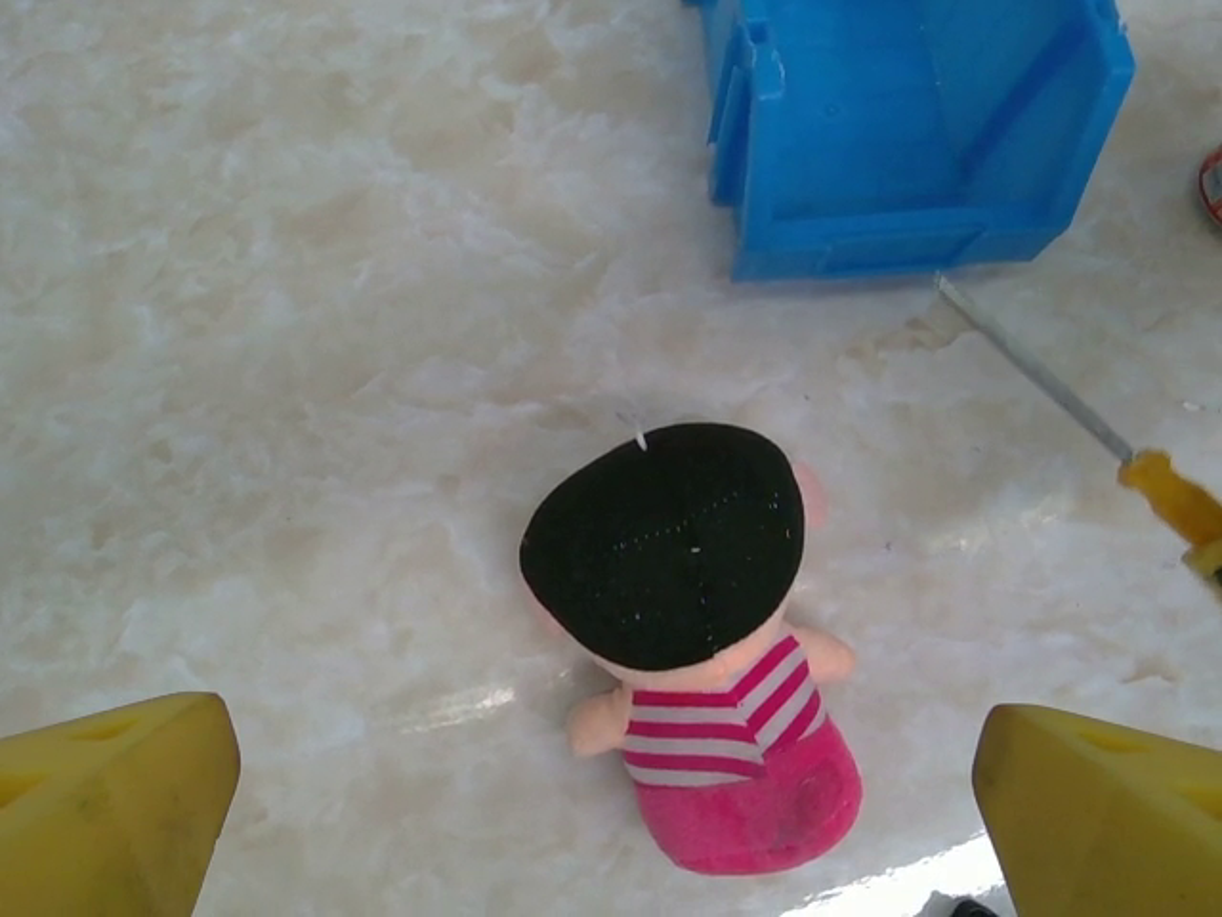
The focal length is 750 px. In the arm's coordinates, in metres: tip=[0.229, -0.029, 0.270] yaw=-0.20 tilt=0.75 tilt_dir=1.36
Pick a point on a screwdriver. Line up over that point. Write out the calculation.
Screwdriver: pixel (1148, 472)
Where the gripper would land: (594, 705)
Offset right in the picture ≈ 0.192 m
Offset up in the picture ≈ 0.080 m
Picture right, in the arm's axes = (cos(yaw), sin(yaw)) = (cos(-0.20), sin(-0.20)) = (0.980, -0.199)
Picture up, in the arm's axes = (-sin(yaw), cos(yaw)) = (0.199, 0.980)
Move = offset right × picture right + offset up × picture up = 0.192 × (0.980, -0.199) + 0.080 × (0.199, 0.980) = (0.204, 0.040) m
New position = tip + move = (0.229, -0.029) + (0.204, 0.040) = (0.433, 0.011) m
Distance to move = √(0.204² + 0.040²) = 0.208 m
Lined up to begin with (within 0.02 m)? 0.208 ≥ 0.02, so no
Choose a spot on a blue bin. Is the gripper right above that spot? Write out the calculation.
Blue bin: pixel (892, 134)
Where the gripper would land: (594, 705)
Offset right in the picture ≈ 0.164 m
Offset up in the picture ≈ 0.305 m
Picture right, in the arm's axes = (cos(yaw), sin(yaw)) = (cos(-0.20), sin(-0.20)) = (0.980, -0.199)
Picture up, in the arm's axes = (-sin(yaw), cos(yaw)) = (0.199, 0.980)
Move = offset right × picture right + offset up × picture up = 0.164 × (0.980, -0.199) + 0.305 × (0.199, 0.980) = (0.221, 0.266) m
New position = tip + move = (0.229, -0.029) + (0.221, 0.266) = (0.450, 0.237) m
Distance to move = √(0.221² + 0.266²) = 0.346 m
Lined up (within 0.02 m)? 0.346 ≥ 0.02, so no
